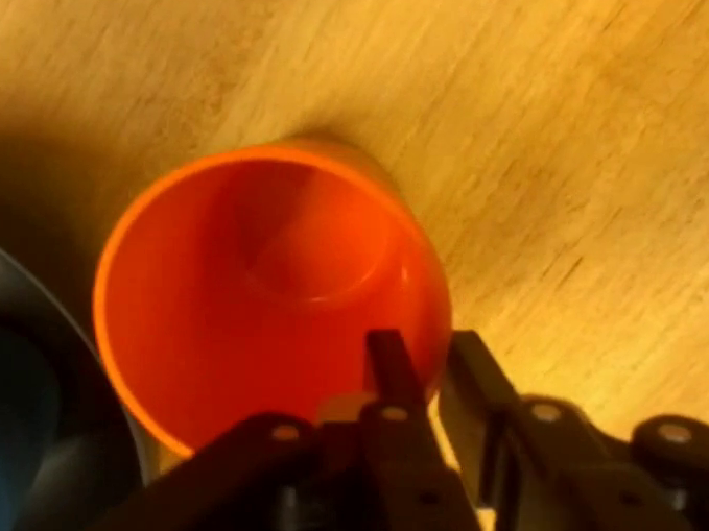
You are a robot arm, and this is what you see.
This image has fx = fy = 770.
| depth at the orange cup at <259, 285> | 24.7 centimetres |
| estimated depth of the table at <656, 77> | 22.6 centimetres |
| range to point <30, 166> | 24.1 centimetres |
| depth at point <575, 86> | 22.8 centimetres |
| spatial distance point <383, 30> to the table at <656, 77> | 7.7 centimetres |
